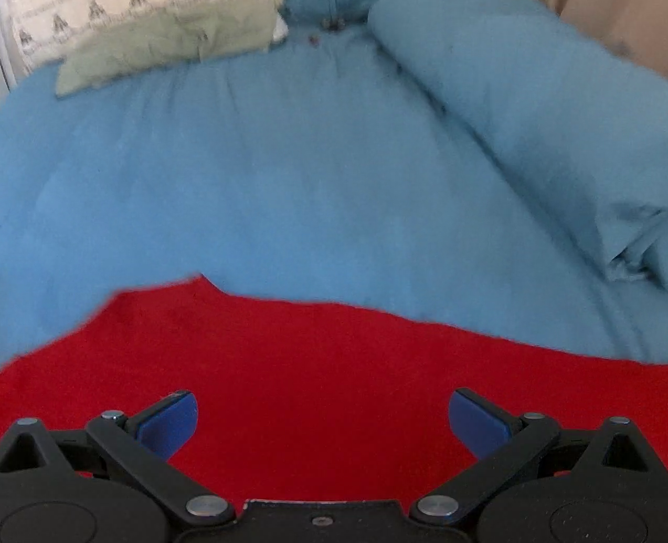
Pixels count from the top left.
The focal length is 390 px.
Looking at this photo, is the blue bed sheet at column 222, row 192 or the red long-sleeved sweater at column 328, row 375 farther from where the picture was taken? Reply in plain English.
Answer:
I think the blue bed sheet.
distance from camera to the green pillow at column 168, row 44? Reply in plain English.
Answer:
I'd say 82.0 centimeters.
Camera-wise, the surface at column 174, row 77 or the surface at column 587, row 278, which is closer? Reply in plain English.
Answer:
Pretty sure it's the surface at column 587, row 278.
